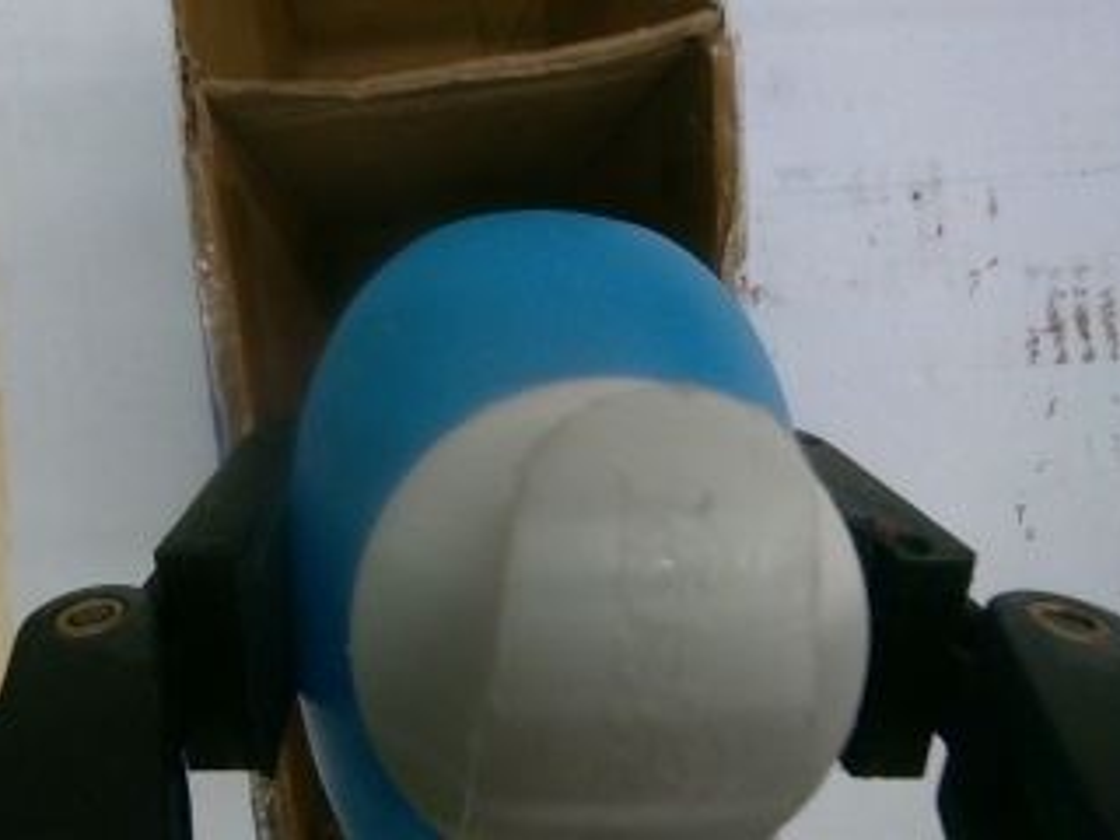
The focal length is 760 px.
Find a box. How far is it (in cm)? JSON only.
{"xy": [386, 117], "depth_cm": 15.5}
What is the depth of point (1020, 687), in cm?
6.1
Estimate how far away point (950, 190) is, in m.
0.304
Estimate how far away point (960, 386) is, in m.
0.309
